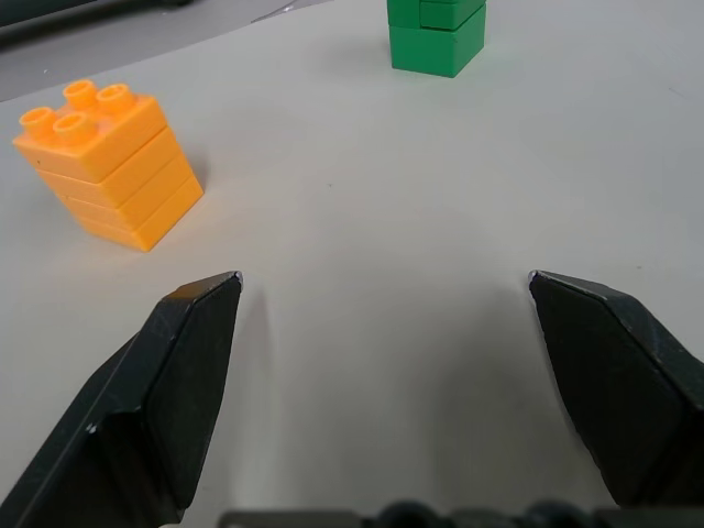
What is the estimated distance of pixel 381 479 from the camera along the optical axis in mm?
84

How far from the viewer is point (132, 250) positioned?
0.485 ft

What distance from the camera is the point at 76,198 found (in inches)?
5.37

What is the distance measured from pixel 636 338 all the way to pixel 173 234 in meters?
0.136

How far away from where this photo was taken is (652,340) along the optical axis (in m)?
0.066

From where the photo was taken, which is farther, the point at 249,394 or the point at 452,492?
the point at 249,394

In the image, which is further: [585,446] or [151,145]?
[151,145]

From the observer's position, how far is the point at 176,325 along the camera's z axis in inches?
2.77

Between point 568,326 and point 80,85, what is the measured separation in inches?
5.84

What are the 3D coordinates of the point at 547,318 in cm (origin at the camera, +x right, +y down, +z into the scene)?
(4.2, 1.1, 9.2)

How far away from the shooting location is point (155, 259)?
0.468ft

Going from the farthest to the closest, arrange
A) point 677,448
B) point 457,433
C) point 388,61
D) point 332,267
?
point 388,61 → point 332,267 → point 457,433 → point 677,448

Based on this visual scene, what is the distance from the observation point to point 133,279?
13.8 centimetres

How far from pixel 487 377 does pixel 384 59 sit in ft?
0.558

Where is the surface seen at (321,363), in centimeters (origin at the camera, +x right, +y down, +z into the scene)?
(-0.7, 2.3, 10.4)

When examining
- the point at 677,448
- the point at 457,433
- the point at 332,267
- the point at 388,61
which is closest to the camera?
the point at 677,448

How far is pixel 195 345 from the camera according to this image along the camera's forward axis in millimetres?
73

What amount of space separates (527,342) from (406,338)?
0.027 meters

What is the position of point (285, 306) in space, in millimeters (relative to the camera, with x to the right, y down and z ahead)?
(-18, 11, 117)

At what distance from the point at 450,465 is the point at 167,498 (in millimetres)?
51

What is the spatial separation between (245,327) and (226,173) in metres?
0.077

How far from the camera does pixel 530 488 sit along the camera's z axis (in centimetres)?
7.6

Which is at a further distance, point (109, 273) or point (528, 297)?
point (109, 273)
